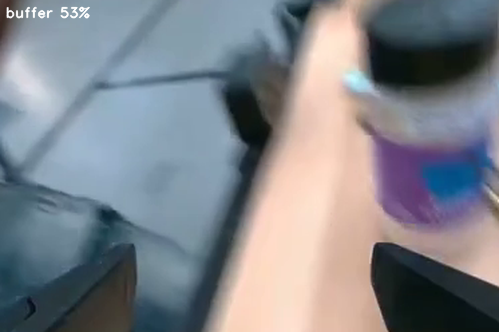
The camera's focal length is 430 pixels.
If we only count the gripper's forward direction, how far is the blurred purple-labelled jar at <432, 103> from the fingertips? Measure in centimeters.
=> 4.8 cm.
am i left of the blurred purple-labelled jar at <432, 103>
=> Yep.
